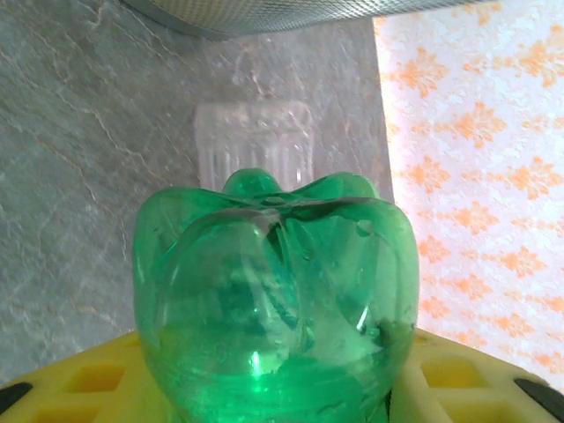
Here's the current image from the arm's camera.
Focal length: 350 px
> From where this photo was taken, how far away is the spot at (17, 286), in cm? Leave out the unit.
13.4
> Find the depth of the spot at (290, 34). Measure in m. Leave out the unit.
0.256
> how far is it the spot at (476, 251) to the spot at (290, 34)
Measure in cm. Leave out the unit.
44.4
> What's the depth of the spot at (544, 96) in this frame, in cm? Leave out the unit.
36.9
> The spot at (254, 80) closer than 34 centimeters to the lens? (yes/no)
yes
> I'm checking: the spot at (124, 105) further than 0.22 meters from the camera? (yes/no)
no
